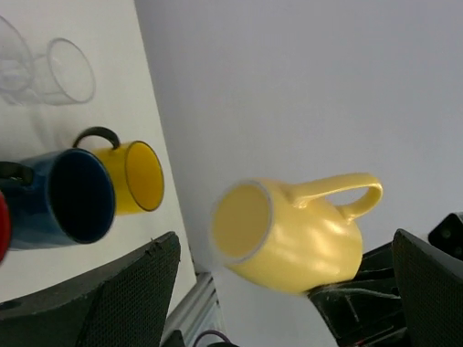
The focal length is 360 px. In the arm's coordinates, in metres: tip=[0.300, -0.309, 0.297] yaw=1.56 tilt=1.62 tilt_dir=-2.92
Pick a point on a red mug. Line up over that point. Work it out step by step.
Red mug: pixel (0, 223)
Going straight down, the gripper lands: left of the picture
Offset right in the picture ≈ 0.013 m
Offset up in the picture ≈ 0.077 m
Picture right, in the arm's axes = (cos(yaw), sin(yaw)) = (cos(1.56), sin(1.56)) = (0.011, 1.000)
Picture up, in the arm's axes = (-sin(yaw), cos(yaw)) = (-1.000, 0.011)
Move = offset right × picture right + offset up × picture up = 0.013 × (0.011, 1.000) + 0.077 × (-1.000, 0.011) = (-0.077, 0.014) m
Target = tip + move = (0.300, -0.309) + (-0.077, 0.014) = (0.223, -0.295) m
Distance to move = √((-0.077)² + 0.014²) = 0.078 m
Lined up before moving (within 0.02 m)? 0.078 ≥ 0.02, so no
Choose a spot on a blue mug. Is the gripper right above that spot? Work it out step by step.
Blue mug: pixel (58, 194)
Going straight down, the gripper lands: left of the picture
Offset right in the picture ≈ 0.055 m
Offset up in the picture ≈ 0.178 m
Picture right, in the arm's axes = (cos(yaw), sin(yaw)) = (cos(1.56), sin(1.56)) = (0.011, 1.000)
Picture up, in the arm's axes = (-sin(yaw), cos(yaw)) = (-1.000, 0.011)
Move = offset right × picture right + offset up × picture up = 0.055 × (0.011, 1.000) + 0.178 × (-1.000, 0.011) = (-0.177, 0.057) m
Target = tip + move = (0.300, -0.309) + (-0.177, 0.057) = (0.123, -0.252) m
Distance to move = √((-0.177)² + 0.057²) = 0.186 m
Lined up (within 0.02 m)? 0.186 ≥ 0.02, so no
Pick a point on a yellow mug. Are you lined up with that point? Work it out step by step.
Yellow mug: pixel (278, 233)
Going straight down, the gripper lands: left of the picture
Offset right in the picture ≈ 0.044 m
Offset up in the picture ≈ 0.052 m
Picture right, in the arm's axes = (cos(yaw), sin(yaw)) = (cos(1.56), sin(1.56)) = (0.011, 1.000)
Picture up, in the arm's axes = (-sin(yaw), cos(yaw)) = (-1.000, 0.011)
Move = offset right × picture right + offset up × picture up = 0.044 × (0.011, 1.000) + 0.052 × (-1.000, 0.011) = (-0.052, 0.045) m
Target = tip + move = (0.300, -0.309) + (-0.052, 0.045) = (0.248, -0.264) m
Distance to move = √((-0.052)² + 0.045²) = 0.069 m
Lined up (within 0.02 m)? 0.069 ≥ 0.02, so no
